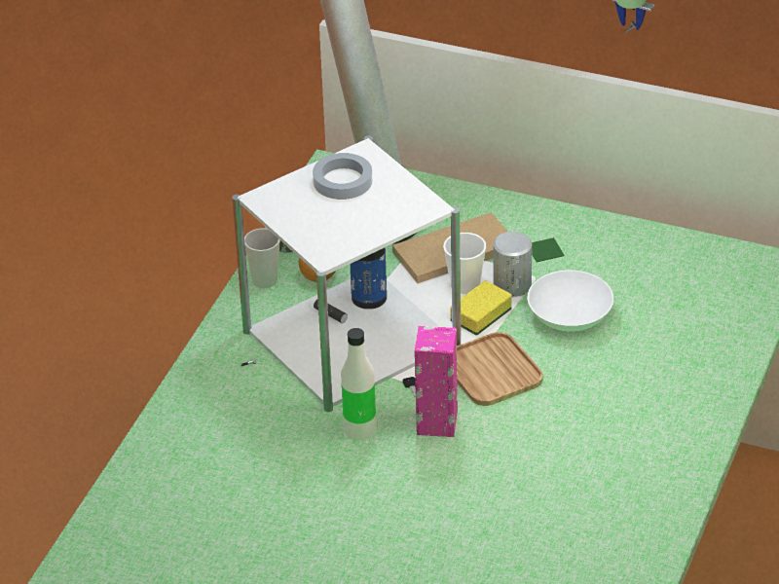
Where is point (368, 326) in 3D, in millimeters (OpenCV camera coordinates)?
(-40, 66, 5031)

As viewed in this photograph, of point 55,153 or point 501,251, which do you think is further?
point 55,153

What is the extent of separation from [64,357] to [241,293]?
1059 mm

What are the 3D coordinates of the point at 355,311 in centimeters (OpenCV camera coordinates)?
(-6.4, 3.8, 506.5)

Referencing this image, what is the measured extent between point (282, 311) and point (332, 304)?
3.83 inches

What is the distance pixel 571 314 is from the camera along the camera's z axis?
505.1cm

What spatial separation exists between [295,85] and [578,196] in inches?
58.40

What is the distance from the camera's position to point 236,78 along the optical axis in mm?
6728

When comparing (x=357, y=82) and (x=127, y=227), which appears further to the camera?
(x=127, y=227)

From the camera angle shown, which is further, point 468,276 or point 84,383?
point 84,383

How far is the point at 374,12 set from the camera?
6.941 meters

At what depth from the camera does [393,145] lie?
16.824 feet

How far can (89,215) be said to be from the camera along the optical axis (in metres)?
6.311

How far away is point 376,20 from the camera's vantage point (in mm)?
6909

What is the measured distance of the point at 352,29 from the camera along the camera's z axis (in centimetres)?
490.2

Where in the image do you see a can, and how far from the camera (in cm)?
[512, 263], 504.1 cm

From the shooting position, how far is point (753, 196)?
5.229 meters

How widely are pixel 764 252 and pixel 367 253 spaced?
912 mm
